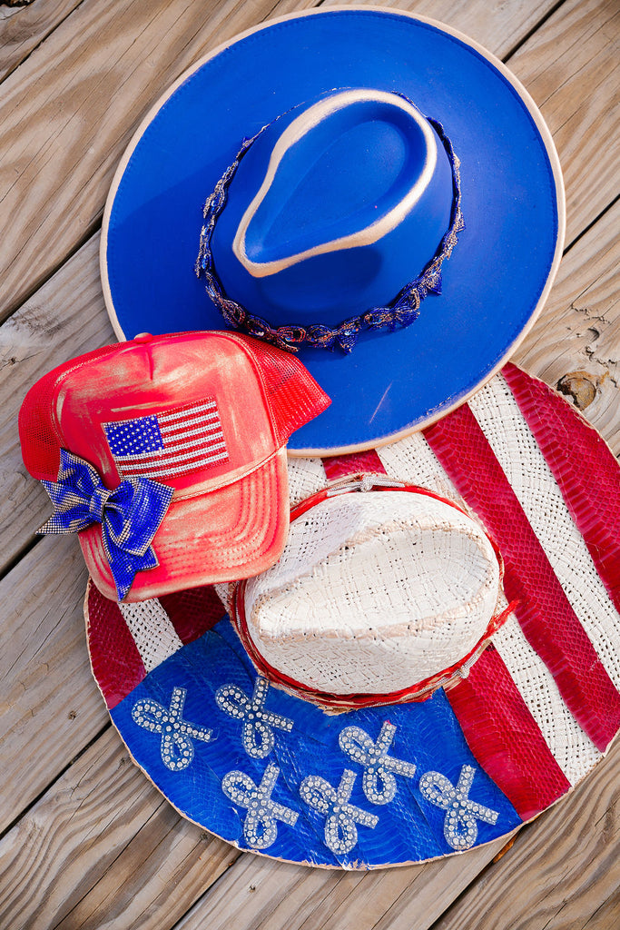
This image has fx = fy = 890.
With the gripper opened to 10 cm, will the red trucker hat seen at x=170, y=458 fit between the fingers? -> no
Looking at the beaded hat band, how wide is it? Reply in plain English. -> The beaded hat band has a width of 19.6 cm.
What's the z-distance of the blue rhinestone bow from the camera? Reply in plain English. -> The blue rhinestone bow has a depth from the camera of 69.4 cm.
